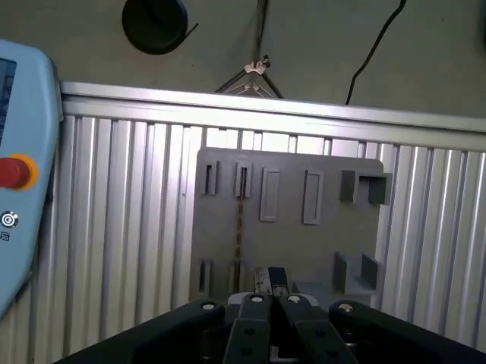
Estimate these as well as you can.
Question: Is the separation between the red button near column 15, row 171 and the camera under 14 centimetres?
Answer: No.

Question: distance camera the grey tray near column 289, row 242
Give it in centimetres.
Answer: I'd say 33.3 centimetres.

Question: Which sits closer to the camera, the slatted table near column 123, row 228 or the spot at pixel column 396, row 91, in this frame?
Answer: That's the slatted table near column 123, row 228.

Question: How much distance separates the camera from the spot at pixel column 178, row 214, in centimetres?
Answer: The depth is 33.8 centimetres.

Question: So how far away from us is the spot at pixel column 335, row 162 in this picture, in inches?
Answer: That's 13.0 inches.

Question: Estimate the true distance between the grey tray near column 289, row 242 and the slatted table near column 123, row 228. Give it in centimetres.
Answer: About 18.7 centimetres.

